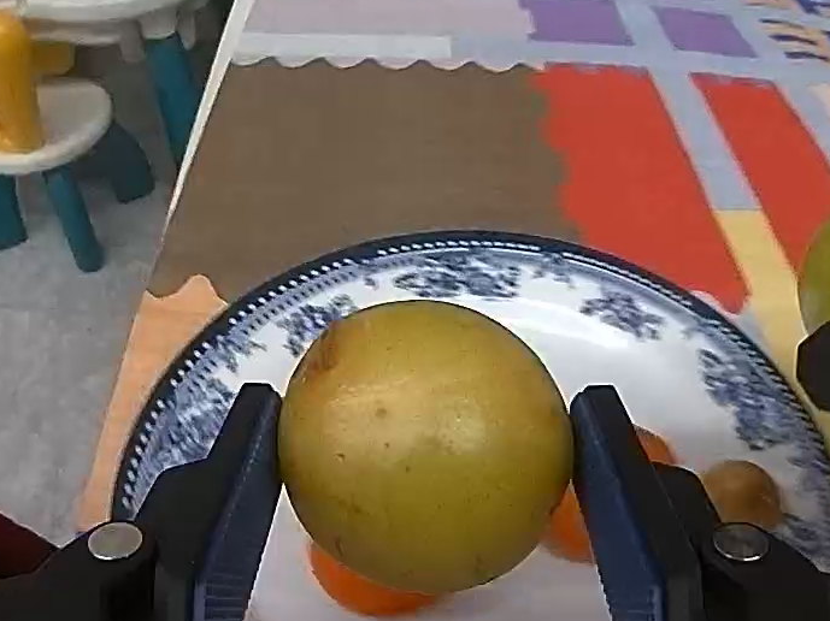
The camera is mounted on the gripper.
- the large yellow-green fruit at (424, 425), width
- 4.5 cm
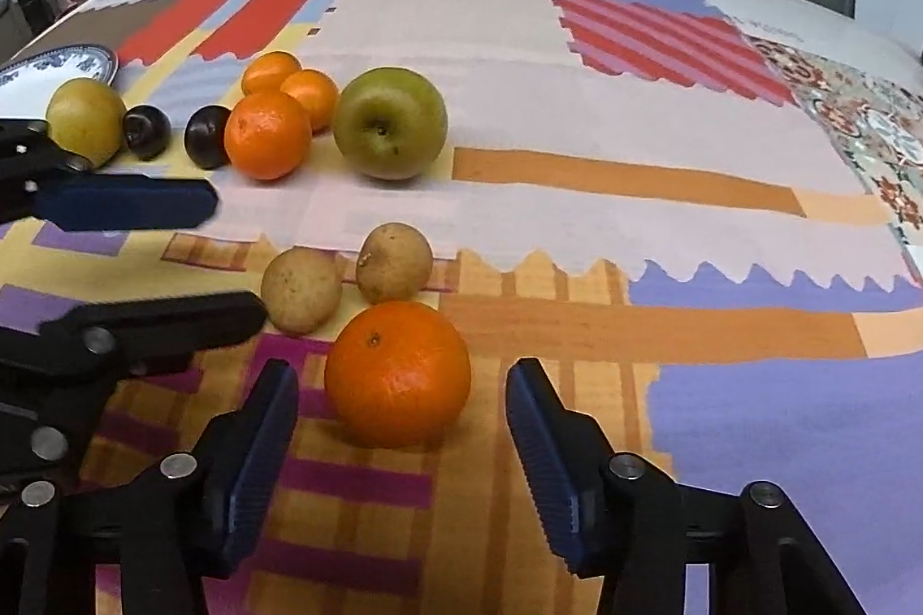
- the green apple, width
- 4.7 cm
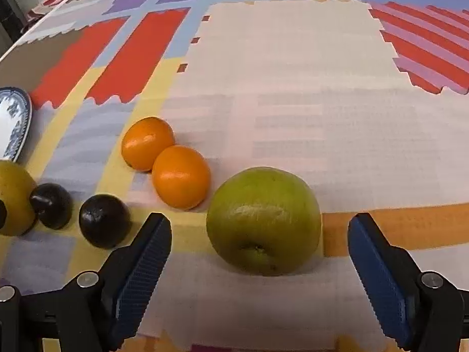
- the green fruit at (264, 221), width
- 4.6 cm
